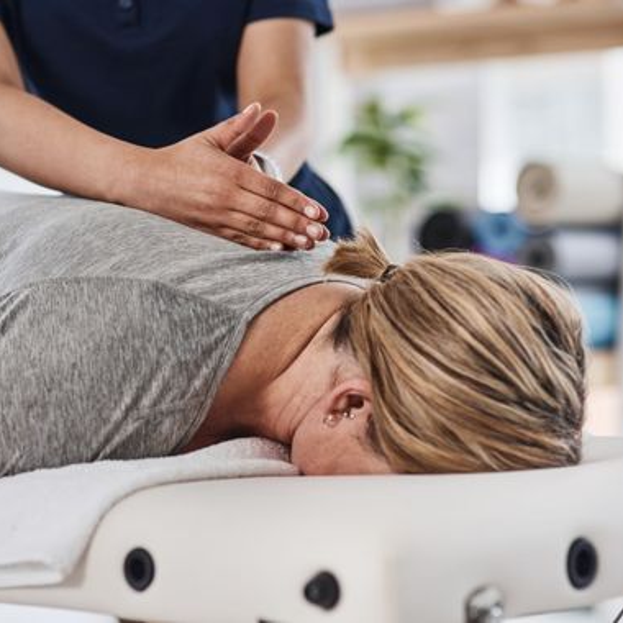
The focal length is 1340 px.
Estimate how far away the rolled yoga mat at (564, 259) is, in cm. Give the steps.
Opposite edges: (519, 256), (621, 256)
Actual span ≈ 23.6 cm
Span in the image = 621 - 519 = 102 px
Depth = focal length × actual span / span in the image = 1340 × 23.6 / 102 = 310.0 cm
